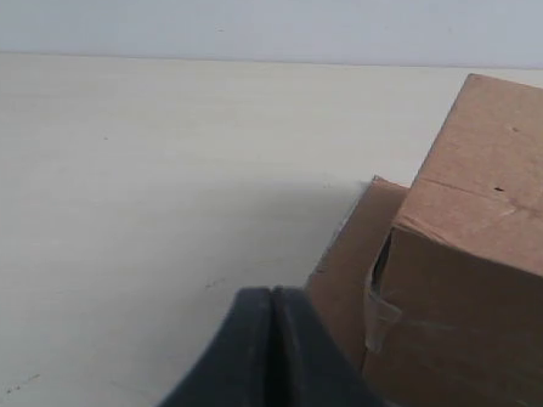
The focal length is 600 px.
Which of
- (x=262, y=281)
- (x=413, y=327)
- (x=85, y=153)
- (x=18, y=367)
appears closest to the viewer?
(x=413, y=327)

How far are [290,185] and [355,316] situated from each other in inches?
5.78

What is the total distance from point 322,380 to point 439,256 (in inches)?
6.21

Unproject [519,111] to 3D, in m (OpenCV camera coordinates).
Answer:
(0.122, -0.046, 0.295)

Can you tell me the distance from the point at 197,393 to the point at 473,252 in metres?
0.167

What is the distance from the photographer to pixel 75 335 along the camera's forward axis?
0.329 m

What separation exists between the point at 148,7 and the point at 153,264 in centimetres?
29.9

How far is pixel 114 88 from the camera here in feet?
1.828

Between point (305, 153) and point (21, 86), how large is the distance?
10.84 inches

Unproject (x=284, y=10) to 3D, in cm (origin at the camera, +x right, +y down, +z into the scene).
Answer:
(1.3, -18.8, 57.3)

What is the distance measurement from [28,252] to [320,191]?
0.202m

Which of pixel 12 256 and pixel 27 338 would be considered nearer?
pixel 27 338

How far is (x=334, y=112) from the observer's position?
1.761 feet

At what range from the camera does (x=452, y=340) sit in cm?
25.2

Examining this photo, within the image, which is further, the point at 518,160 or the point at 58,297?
the point at 58,297

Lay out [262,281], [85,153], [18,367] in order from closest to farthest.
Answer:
[18,367], [262,281], [85,153]

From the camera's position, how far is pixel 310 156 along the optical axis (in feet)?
1.564

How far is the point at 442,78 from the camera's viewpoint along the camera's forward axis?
1.973ft

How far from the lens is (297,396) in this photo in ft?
0.264

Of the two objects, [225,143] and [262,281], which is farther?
[225,143]

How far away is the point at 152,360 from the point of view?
1.043 feet

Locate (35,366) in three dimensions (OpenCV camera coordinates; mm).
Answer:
(-120, 83, 312)

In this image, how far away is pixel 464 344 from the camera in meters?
0.250
